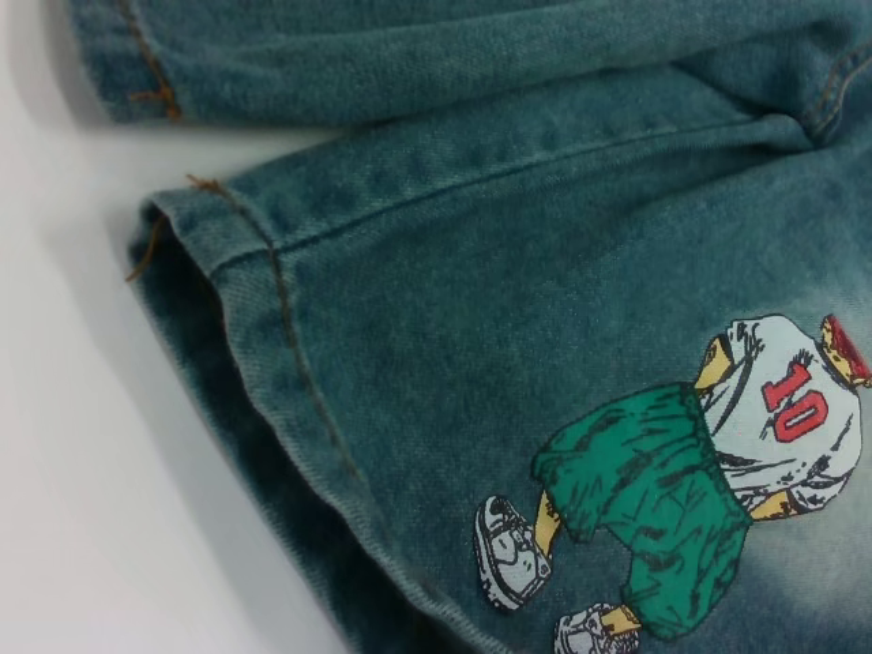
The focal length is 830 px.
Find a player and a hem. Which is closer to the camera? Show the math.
Player: pixel (709, 477), depth ≈ 23.5 cm
Hem: pixel (260, 286), depth ≈ 18.1 cm
Compare the depths: 18.1 < 23.5
Closer to the camera: hem
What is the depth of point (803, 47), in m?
0.300
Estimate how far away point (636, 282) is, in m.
0.243
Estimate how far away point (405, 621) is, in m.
0.183
